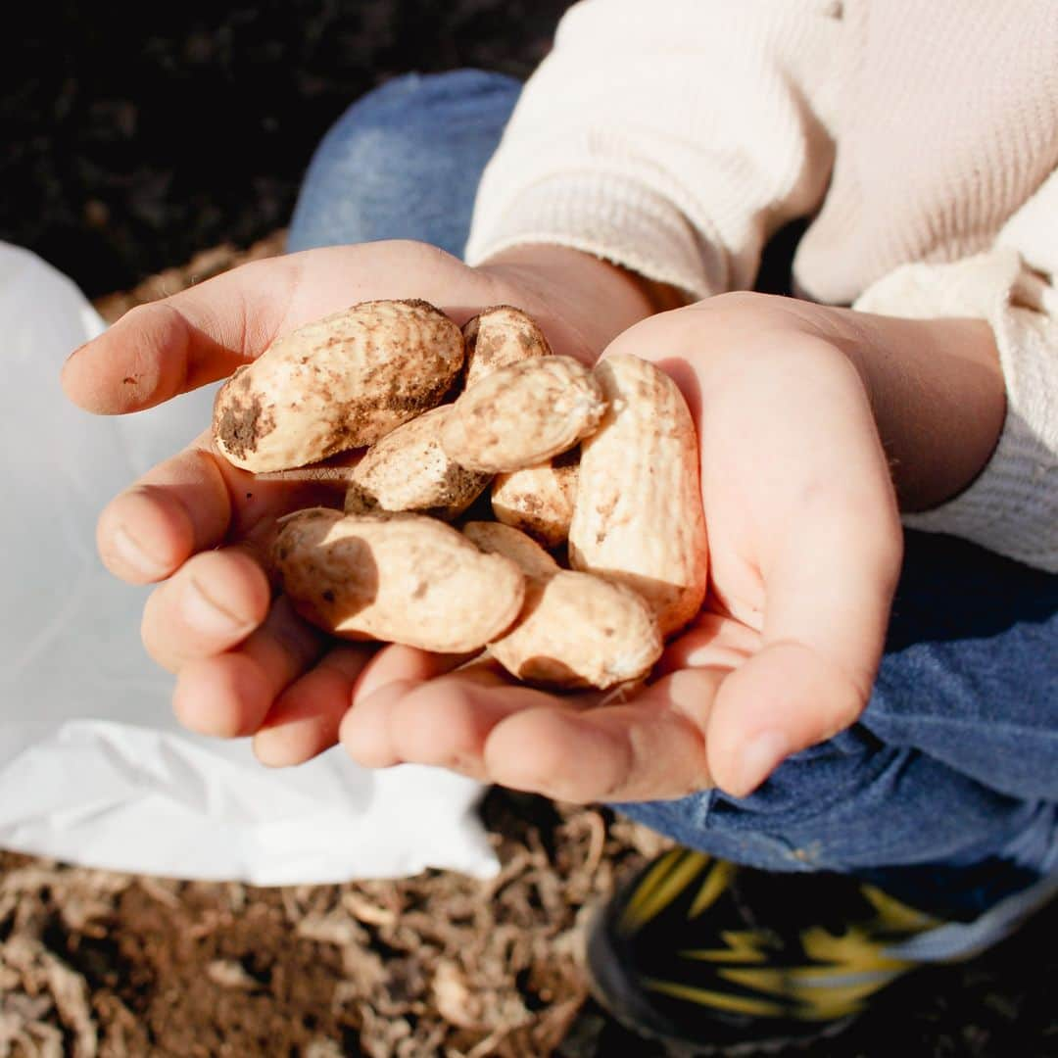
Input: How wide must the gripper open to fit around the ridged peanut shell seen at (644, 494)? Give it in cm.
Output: around 1.9 centimeters
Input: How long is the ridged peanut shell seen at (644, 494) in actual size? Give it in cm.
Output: around 4.3 centimeters
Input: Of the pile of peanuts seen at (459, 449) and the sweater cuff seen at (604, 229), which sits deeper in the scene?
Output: the sweater cuff
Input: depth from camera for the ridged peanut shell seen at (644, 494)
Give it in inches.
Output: around 9.8 inches
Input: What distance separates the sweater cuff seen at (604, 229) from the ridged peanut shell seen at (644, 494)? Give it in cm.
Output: around 9.1 centimeters
